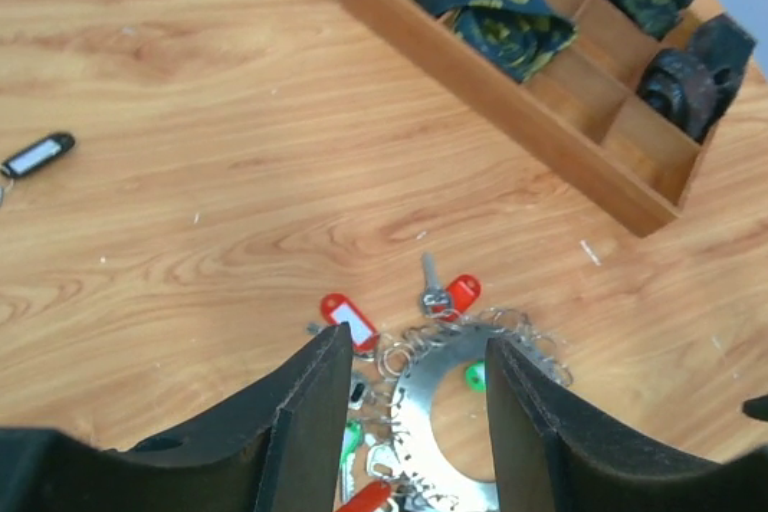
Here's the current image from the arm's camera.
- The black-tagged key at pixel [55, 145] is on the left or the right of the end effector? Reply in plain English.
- From what I can see, left.
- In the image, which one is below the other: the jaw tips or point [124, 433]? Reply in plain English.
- Point [124, 433] appears below the jaw tips in the image.
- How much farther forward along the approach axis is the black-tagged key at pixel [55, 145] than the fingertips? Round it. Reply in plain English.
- I'd say 21 centimeters.
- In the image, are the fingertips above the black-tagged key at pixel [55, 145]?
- No.
